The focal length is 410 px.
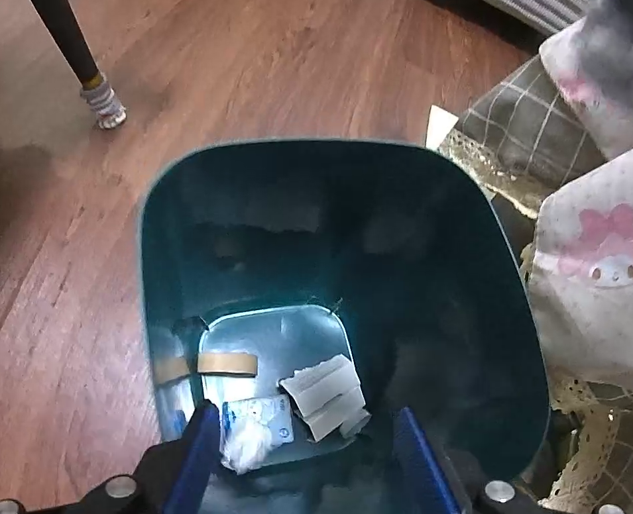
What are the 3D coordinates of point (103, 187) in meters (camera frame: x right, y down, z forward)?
(-0.293, -0.103, 0.505)

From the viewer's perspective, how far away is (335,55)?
731 mm

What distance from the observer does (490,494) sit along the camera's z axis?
0.221ft

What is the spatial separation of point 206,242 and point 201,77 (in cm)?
44.9

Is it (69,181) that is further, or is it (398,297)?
(69,181)

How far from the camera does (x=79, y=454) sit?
36.0cm

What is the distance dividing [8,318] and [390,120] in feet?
2.17

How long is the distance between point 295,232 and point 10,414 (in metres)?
0.40

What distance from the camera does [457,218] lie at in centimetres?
28.5

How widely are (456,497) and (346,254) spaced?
333 mm

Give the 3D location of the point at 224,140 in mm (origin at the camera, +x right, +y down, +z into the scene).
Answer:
(-135, -176, 582)

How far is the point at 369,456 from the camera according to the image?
0.40m

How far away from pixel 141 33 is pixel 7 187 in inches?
15.67

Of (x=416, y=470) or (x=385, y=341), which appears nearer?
(x=416, y=470)

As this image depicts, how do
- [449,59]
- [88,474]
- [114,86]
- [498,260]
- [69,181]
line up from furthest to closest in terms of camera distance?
[449,59], [114,86], [69,181], [88,474], [498,260]

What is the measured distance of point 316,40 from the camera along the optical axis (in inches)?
29.22

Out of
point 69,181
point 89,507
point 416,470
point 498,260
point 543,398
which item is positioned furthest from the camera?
point 69,181

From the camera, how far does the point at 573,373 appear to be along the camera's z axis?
0.667 feet

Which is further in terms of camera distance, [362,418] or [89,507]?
[362,418]

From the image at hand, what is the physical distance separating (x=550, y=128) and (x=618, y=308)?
0.15m

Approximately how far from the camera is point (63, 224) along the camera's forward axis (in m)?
0.47

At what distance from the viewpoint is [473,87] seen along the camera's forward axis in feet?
2.63

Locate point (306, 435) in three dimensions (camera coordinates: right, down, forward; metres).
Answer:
(-0.010, 0.195, 0.416)
